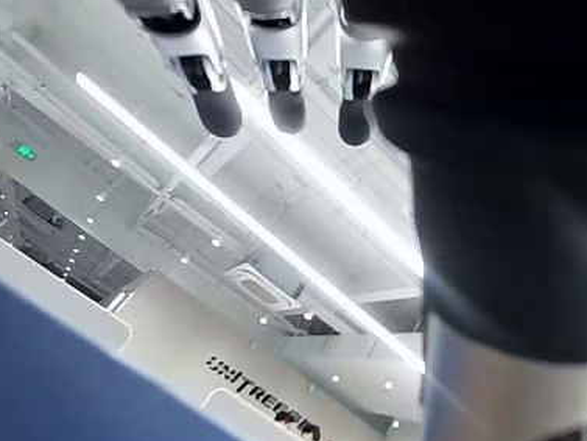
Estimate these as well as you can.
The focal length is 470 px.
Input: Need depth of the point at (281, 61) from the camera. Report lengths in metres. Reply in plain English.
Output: The point at (281, 61) is at a depth of 0.165 metres.
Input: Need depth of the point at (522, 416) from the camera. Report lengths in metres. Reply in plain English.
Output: The point at (522, 416) is at a depth of 0.059 metres.
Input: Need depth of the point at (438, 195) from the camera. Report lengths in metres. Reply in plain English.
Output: The point at (438, 195) is at a depth of 0.055 metres.
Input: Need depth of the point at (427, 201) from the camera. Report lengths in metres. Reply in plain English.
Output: The point at (427, 201) is at a depth of 0.057 metres.
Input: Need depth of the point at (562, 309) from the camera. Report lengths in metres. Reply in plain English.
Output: The point at (562, 309) is at a depth of 0.051 metres.
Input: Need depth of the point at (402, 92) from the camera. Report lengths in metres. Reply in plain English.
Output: The point at (402, 92) is at a depth of 0.053 metres.
